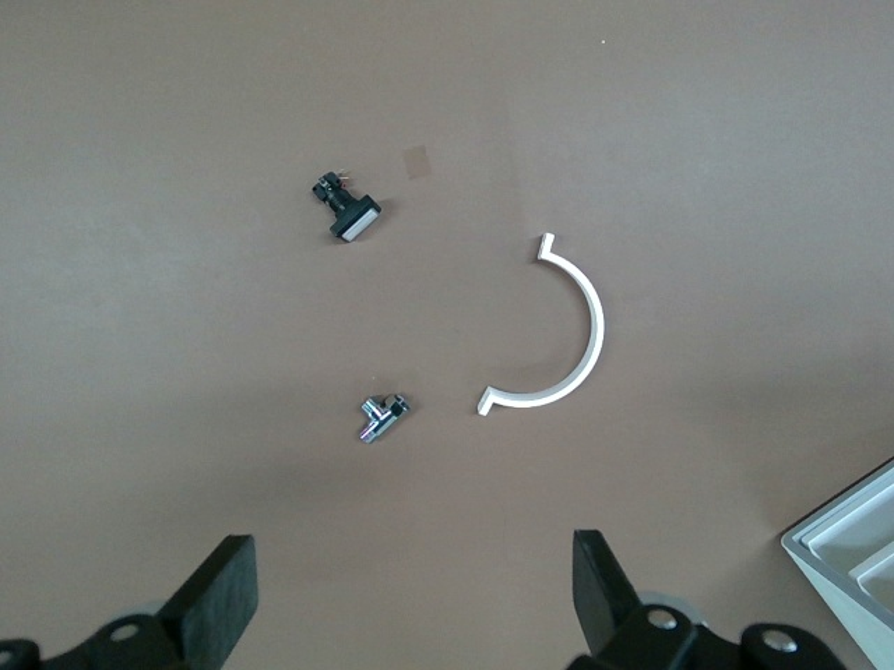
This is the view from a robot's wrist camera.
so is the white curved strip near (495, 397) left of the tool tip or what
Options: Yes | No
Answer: No
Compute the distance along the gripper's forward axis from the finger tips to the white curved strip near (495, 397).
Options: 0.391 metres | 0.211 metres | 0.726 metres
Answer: 0.391 metres
